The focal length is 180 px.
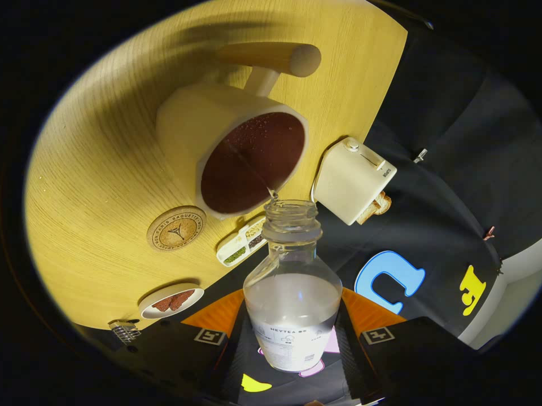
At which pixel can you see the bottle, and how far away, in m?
(292,293), 0.087 m

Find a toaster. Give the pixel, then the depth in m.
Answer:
(354, 180), 0.379 m

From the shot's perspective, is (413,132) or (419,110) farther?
(413,132)

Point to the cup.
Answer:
[235,152]

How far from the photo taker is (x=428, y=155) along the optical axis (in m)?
0.723

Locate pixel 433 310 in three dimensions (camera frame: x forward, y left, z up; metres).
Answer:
(0.447, -0.725, -0.574)

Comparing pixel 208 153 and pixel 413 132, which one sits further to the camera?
pixel 413 132

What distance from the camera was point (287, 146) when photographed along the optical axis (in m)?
0.120

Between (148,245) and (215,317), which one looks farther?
(148,245)

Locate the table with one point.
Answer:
(100, 169)

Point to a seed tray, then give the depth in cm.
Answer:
(242, 243), 37.4 cm

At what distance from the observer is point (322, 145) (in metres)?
0.388

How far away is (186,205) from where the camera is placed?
0.221m

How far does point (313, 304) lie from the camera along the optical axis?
0.275ft

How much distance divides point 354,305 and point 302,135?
12.7 centimetres

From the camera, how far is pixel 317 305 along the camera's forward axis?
84mm

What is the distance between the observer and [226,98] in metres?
0.076

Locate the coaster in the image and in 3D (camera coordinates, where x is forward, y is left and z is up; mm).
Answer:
(176, 228), at (221, 127, -36)

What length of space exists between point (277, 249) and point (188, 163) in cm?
6.7

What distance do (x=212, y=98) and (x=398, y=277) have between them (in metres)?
0.837

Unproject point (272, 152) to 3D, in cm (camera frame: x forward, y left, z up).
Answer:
(12.9, 0.0, 4.2)

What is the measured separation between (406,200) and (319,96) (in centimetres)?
79.6

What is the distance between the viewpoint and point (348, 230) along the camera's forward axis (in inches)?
27.01
